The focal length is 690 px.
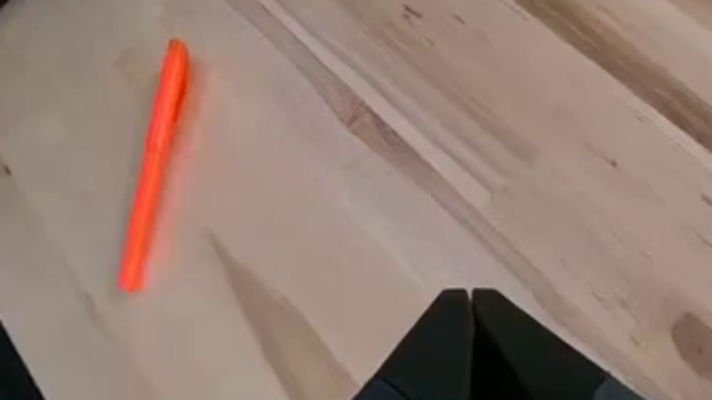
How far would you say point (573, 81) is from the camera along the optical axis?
0.318 meters

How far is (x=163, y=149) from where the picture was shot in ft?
1.246

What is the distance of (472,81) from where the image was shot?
33.7 cm

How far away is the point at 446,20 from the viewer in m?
0.351

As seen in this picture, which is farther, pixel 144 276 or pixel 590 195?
pixel 144 276

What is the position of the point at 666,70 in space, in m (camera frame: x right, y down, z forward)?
(0.143, -0.059, 0.304)

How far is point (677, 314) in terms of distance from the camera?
27.4cm

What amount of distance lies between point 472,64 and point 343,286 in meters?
0.127

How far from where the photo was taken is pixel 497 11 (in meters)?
0.343

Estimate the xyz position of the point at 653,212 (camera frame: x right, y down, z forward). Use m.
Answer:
(0.130, 0.006, 0.289)

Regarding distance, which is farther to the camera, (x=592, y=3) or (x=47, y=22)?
(x=47, y=22)

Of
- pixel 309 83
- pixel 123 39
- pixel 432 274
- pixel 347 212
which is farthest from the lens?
pixel 123 39

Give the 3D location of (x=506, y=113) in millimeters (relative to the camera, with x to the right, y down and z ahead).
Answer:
(73, -42, 326)

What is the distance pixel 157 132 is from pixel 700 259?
0.913ft

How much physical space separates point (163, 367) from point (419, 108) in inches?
7.17

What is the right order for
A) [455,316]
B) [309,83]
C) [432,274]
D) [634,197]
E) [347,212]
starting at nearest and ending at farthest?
[455,316] → [634,197] → [432,274] → [347,212] → [309,83]

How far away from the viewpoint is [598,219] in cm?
29.6

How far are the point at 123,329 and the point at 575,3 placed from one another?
284mm

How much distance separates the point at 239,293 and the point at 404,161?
0.105 m

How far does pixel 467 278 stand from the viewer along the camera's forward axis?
1.016 feet

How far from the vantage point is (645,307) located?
279mm

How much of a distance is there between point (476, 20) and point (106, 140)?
222mm

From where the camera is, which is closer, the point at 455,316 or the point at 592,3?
the point at 455,316
